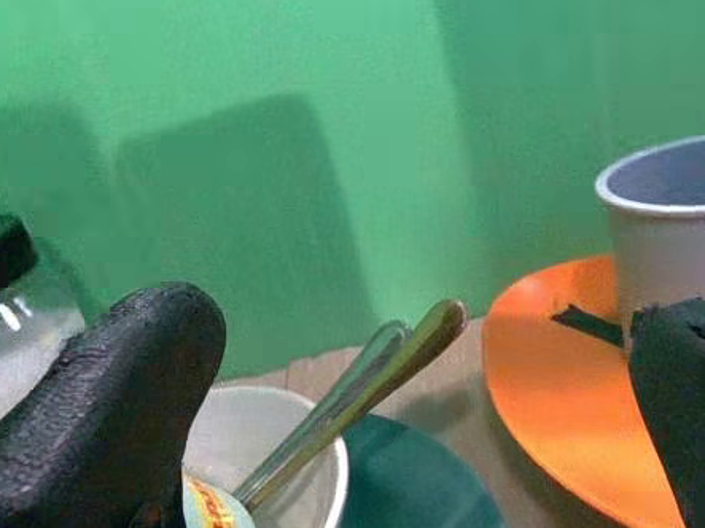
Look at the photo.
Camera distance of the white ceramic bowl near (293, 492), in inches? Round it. 10 inches
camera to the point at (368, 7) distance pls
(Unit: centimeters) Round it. 34 centimeters
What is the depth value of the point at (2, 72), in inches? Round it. 14 inches
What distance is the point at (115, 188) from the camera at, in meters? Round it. 0.38 meters
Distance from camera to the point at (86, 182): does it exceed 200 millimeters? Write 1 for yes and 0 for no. 1
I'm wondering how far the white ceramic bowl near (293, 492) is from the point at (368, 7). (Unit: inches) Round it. 10 inches
